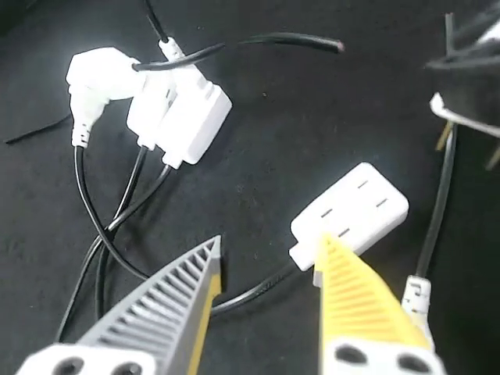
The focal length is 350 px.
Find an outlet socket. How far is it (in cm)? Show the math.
Pixel: (351, 210)
Opposite edges: (294, 261), (391, 184)
Size in the image = √((391 − 294)² + (261 − 184)²) = 124 px
Real size ≈ 5.8 cm
Distance from the camera = focal length × real size ÷ size in the image = 350 × 5.8 ÷ 124 = 16.4 cm
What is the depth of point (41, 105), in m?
0.307
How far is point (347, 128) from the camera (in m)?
0.201
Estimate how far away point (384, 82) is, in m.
0.203
